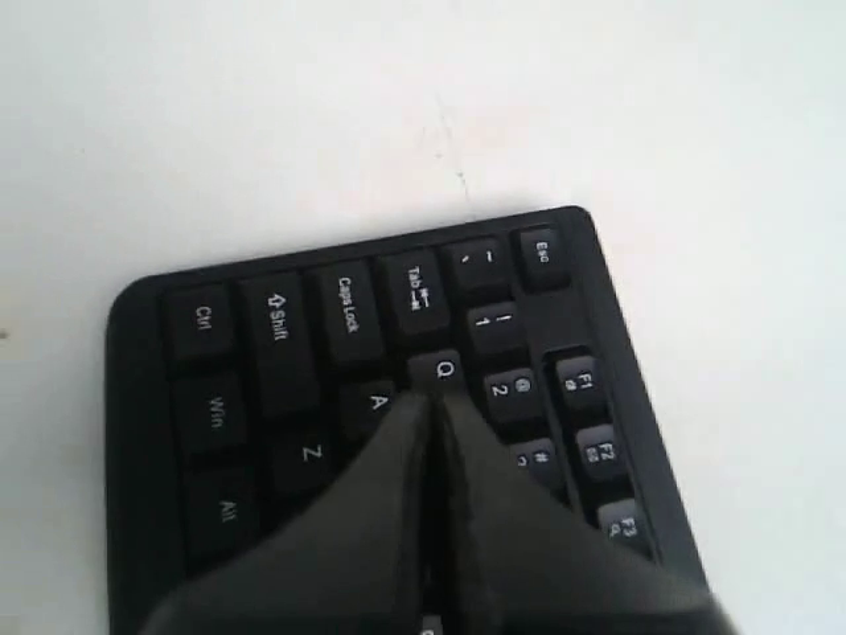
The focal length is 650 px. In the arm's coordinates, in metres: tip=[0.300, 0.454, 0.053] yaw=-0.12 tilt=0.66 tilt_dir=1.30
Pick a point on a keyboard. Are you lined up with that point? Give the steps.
Keyboard: at (257, 371)
Going straight down, the gripper lands at: (394, 480)
Gap right in the image ≈ -0.038 m
Gap up in the image ≈ 0.027 m
Image right, in the arm's axes = (cos(yaw), sin(yaw)) = (cos(-0.12), sin(-0.12)) = (0.993, -0.120)
Image up, in the arm's axes = (-sin(yaw), cos(yaw)) = (0.120, 0.993)
Move = gap right × image right + gap up × image up = -0.038 × (0.993, -0.120) + 0.027 × (0.120, 0.993) = (-0.034, 0.031) m
New position = tip + move = (0.300, 0.454) + (-0.034, 0.031) = (0.266, 0.485) m
Length of the move = √((-0.034)² + 0.031²) = 0.046 m
Lined up (within 0.02 m)? 0.046 ≥ 0.02, so no
